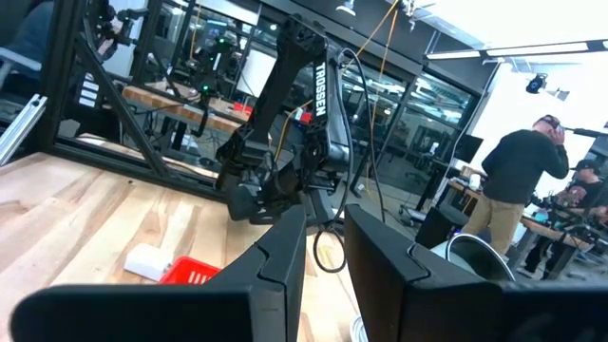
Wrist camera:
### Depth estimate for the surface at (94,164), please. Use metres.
I'd estimate 0.609 metres.

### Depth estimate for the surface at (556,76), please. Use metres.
I'd estimate 3.948 metres.

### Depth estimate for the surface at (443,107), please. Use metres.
I'd estimate 4.753 metres.

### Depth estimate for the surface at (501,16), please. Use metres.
I'd estimate 3.656 metres.

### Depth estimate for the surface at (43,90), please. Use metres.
I'd estimate 0.552 metres.

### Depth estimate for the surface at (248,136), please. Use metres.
I'd estimate 0.627 metres.

